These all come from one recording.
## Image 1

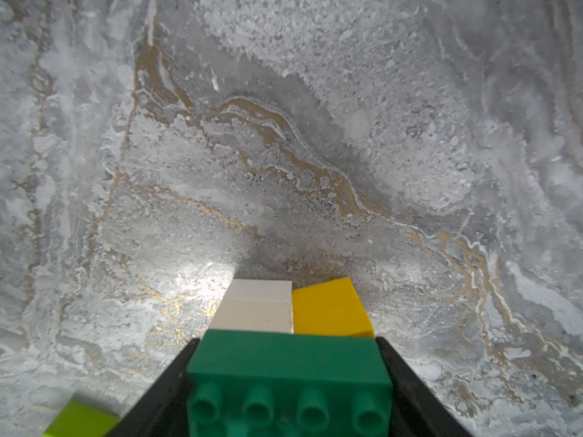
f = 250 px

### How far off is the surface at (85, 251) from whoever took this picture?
11.8cm

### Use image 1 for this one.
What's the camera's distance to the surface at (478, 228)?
12.2cm

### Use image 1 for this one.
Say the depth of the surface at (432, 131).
10.9cm

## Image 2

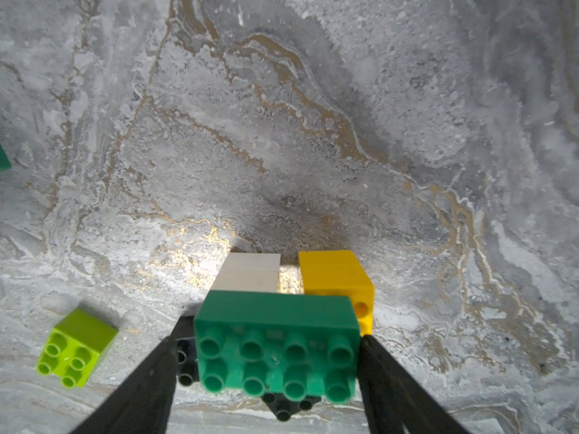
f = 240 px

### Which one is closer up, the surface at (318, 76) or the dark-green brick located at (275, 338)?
the dark-green brick located at (275, 338)

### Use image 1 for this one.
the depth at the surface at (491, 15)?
9.7cm

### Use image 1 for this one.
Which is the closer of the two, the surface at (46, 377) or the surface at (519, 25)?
the surface at (519, 25)

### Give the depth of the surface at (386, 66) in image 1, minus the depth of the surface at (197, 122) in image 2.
-2.6cm

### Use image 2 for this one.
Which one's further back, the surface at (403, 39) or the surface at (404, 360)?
the surface at (404, 360)

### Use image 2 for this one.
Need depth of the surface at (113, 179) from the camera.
13.2cm

